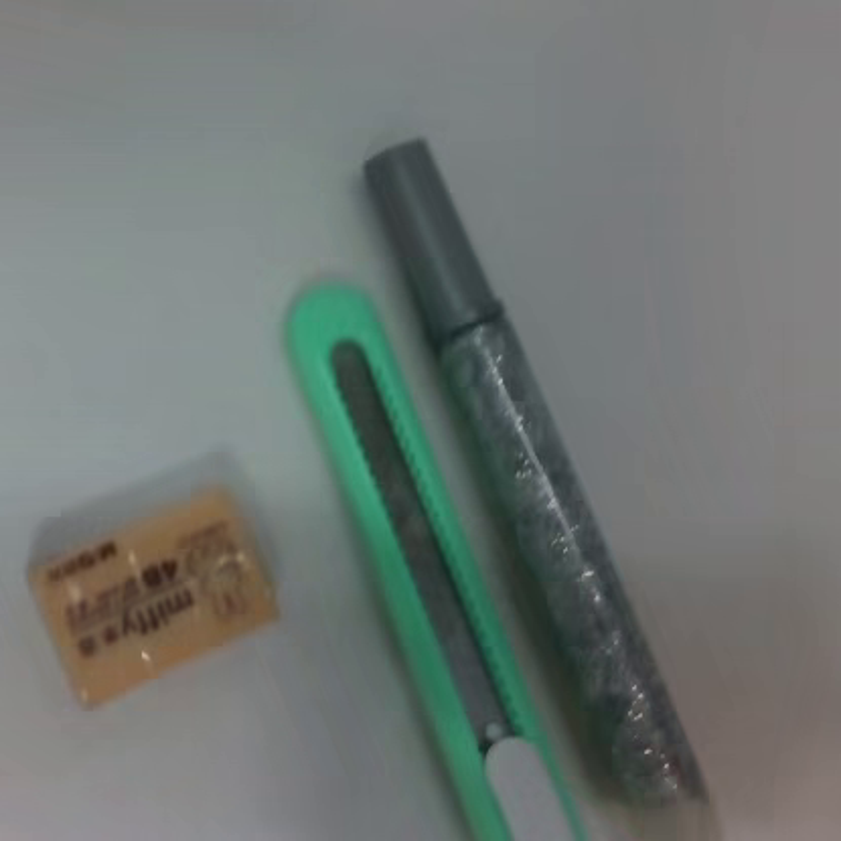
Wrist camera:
The tan eraser is approximately 2.2 centimeters in width.
The physical length of the tan eraser comes to roughly 3.2 centimeters.
